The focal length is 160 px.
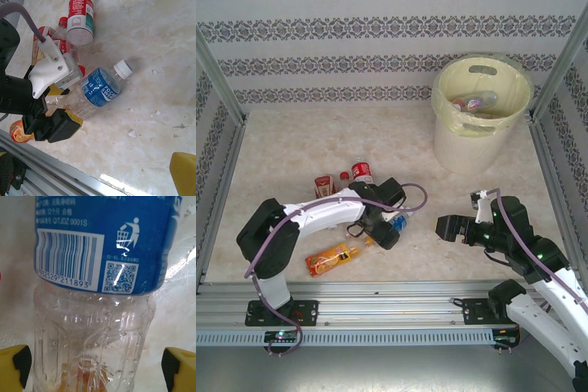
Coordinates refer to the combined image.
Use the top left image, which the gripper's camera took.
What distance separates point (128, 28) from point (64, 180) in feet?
1.185

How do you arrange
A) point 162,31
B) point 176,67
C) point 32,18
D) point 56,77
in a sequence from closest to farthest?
point 56,77 → point 176,67 → point 162,31 → point 32,18

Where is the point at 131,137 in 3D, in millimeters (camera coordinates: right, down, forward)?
(58, 69, 285)

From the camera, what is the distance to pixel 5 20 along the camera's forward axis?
169 mm

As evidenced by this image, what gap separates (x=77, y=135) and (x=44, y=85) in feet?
0.581

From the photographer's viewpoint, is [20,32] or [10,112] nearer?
[10,112]

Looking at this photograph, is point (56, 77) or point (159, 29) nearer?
point (56, 77)

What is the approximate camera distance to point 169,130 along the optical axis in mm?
252

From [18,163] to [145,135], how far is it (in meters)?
0.380

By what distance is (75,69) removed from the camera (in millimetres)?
225

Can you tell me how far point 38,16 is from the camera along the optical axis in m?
0.610

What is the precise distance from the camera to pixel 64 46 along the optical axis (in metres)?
0.384

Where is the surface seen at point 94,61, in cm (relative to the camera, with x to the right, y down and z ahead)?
(-0.9, -8.6, 38.0)

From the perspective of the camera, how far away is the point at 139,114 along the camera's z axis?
28.5 cm

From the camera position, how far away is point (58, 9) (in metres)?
0.533

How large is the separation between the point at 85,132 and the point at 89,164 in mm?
66

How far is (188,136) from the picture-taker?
0.235m
